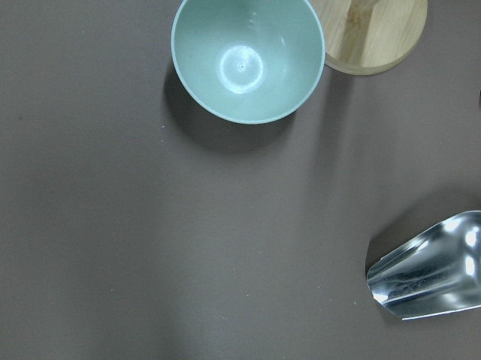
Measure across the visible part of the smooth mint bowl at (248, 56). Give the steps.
Physical size ≈ 13.2 cm
Edge pixels: (173, 61), (323, 61)
Size in the image = 323 - 173 = 150 px
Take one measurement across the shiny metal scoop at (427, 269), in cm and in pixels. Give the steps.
Physical size ≈ 8.6 cm
Edge pixels: (421, 233), (436, 314)
Size in the image = sqrt((436 - 421)^2 + (314 - 233)^2) = 82 px
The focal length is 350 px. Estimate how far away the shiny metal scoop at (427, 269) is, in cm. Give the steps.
Depth = focal length * physical size / size in the image = 350 * 8.6 / 82 = 36.7 cm
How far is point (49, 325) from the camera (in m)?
0.326
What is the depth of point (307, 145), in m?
0.363
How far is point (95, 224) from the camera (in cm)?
33.4
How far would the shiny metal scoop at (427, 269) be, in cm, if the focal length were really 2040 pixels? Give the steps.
Depth = focal length * physical size / size in the image = 2040 * 8.6 / 82 = 214.0 cm
